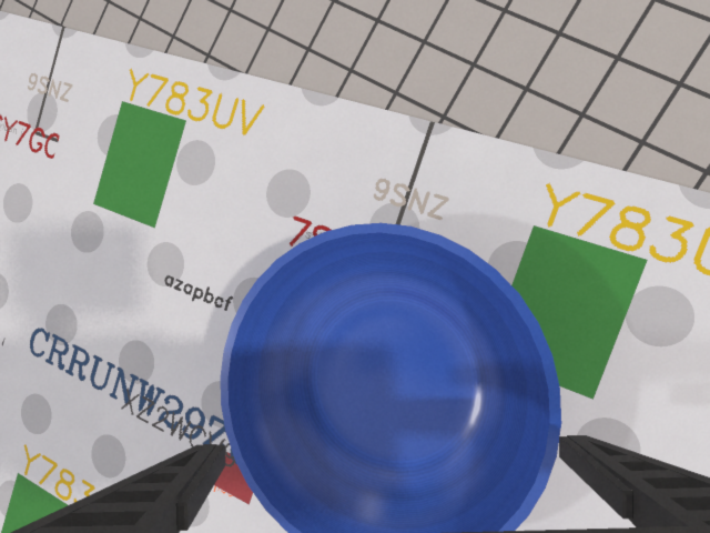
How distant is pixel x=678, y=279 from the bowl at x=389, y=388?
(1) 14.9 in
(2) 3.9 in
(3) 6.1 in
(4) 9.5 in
(2) 3.9 in
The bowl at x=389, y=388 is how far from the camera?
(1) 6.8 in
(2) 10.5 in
(1) 6.8 in
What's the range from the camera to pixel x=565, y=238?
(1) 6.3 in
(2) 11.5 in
(1) 6.3 in
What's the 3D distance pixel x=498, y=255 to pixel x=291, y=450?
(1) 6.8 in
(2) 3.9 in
(2) 3.9 in
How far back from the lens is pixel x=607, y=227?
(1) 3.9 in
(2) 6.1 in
(2) 6.1 in
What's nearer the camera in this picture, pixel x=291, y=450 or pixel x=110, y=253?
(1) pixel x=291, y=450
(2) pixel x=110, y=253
(1) pixel x=291, y=450
